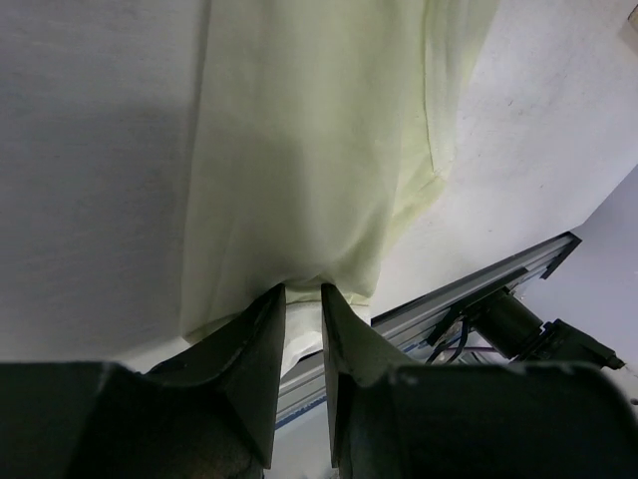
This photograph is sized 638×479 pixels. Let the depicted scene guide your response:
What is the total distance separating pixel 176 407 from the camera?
45 millimetres

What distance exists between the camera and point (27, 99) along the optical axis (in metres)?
0.063

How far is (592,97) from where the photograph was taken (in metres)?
0.237

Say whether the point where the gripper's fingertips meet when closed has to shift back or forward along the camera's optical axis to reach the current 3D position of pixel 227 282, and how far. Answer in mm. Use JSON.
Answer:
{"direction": "back", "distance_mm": 23}

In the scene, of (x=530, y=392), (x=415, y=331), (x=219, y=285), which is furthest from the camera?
(x=415, y=331)

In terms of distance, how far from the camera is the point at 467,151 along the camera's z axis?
0.587 ft

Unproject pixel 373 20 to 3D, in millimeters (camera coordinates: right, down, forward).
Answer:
(14, -57, 100)

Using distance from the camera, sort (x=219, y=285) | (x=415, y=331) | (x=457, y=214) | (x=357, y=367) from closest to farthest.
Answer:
(x=357, y=367) < (x=219, y=285) < (x=457, y=214) < (x=415, y=331)

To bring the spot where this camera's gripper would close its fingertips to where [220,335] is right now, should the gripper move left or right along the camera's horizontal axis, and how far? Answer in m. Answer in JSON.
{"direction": "left", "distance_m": 0.018}

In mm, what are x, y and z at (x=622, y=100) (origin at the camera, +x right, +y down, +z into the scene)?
(223, -105, 283)

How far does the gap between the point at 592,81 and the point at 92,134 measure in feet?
0.846

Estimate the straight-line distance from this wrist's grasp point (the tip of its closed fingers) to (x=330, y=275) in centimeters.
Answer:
1.3

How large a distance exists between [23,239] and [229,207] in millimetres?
47

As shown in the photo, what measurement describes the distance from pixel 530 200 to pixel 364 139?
0.784 feet

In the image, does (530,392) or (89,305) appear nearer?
(530,392)

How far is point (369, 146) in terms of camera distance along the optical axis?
0.128m

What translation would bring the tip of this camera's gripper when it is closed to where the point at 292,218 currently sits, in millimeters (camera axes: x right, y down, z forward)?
(-3, -25, -24)

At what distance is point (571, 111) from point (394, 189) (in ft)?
0.520

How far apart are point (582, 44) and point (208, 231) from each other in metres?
0.191

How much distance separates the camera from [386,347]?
0.278 feet

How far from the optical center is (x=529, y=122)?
0.203 metres

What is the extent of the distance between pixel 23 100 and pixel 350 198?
9.6 centimetres

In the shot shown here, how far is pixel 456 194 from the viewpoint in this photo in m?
0.204

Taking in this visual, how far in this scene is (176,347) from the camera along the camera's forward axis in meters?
0.138

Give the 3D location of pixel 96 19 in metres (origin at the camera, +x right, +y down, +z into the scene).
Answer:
(-0.035, -0.036, 0.062)

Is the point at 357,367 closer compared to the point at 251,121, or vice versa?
the point at 357,367

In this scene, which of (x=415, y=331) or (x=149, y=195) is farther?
(x=415, y=331)
